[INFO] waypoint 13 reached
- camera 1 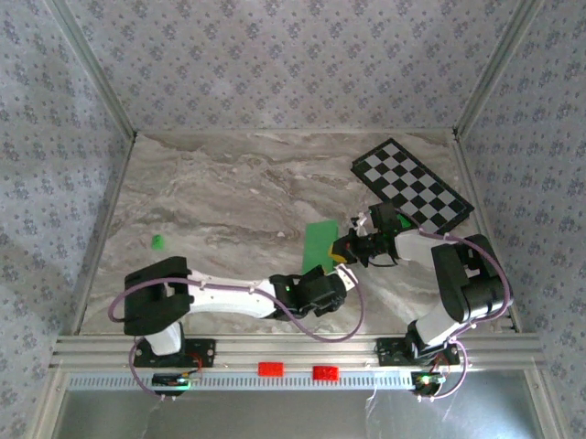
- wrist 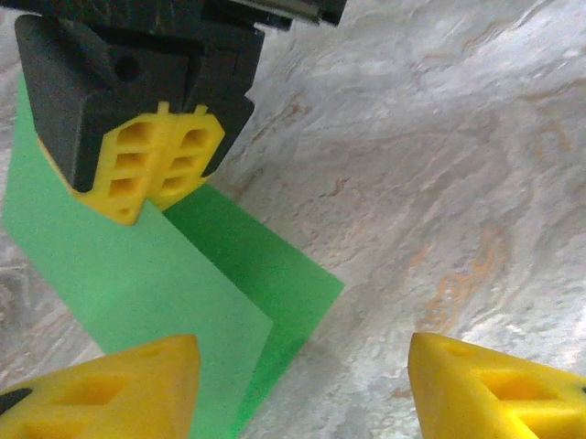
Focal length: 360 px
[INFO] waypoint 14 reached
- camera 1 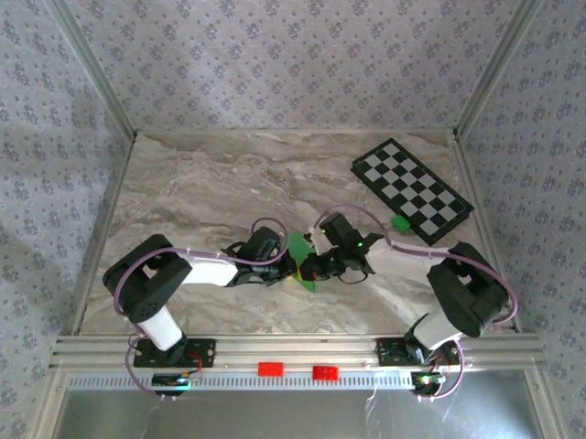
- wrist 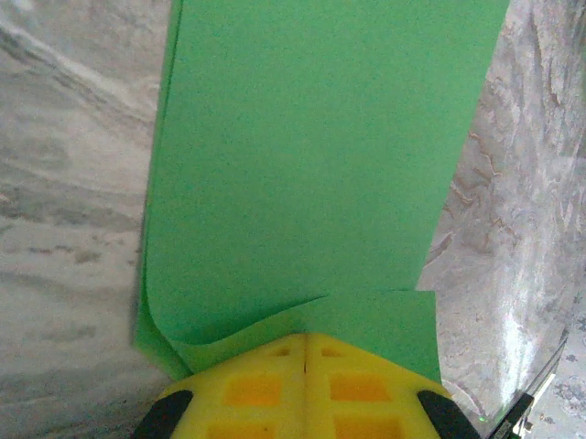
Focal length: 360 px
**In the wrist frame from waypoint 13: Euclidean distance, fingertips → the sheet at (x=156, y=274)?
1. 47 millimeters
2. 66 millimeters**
2

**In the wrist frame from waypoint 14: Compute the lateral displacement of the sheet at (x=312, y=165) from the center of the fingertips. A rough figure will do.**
Right by 2 millimeters

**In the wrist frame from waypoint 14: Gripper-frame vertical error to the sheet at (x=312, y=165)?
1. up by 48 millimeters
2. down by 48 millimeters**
1

